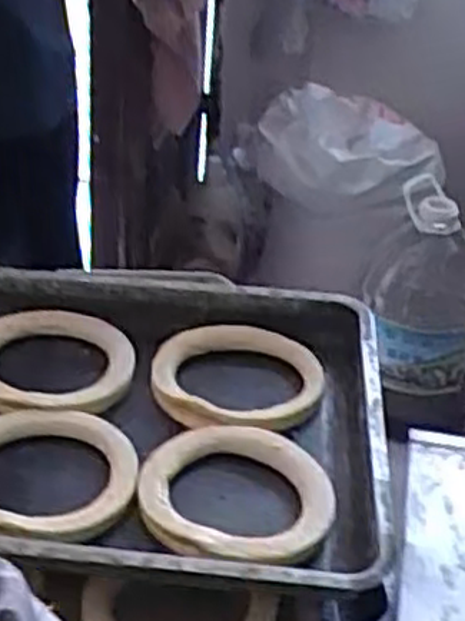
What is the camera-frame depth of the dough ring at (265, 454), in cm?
84.6
